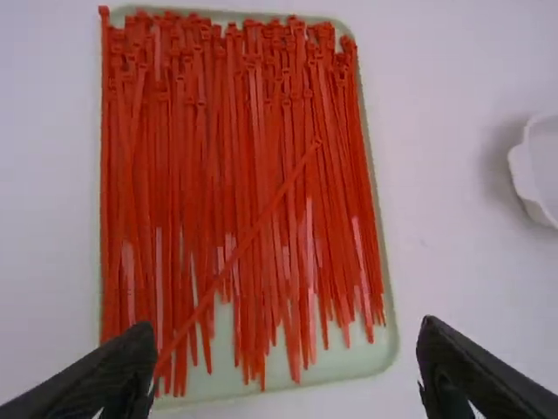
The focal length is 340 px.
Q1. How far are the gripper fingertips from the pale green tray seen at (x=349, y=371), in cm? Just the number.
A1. 25.5

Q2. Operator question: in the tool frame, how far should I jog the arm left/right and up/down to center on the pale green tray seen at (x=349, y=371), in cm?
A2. 5.8 right, 19.9 down

